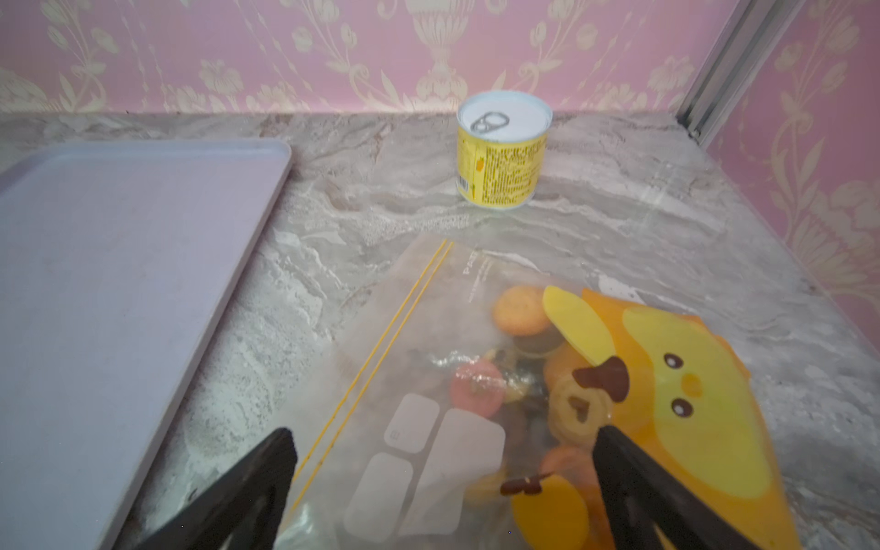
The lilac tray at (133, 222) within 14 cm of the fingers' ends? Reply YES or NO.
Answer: NO.
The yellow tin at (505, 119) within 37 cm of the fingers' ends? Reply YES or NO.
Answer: YES.
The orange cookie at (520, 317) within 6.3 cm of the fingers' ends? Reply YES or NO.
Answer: NO.
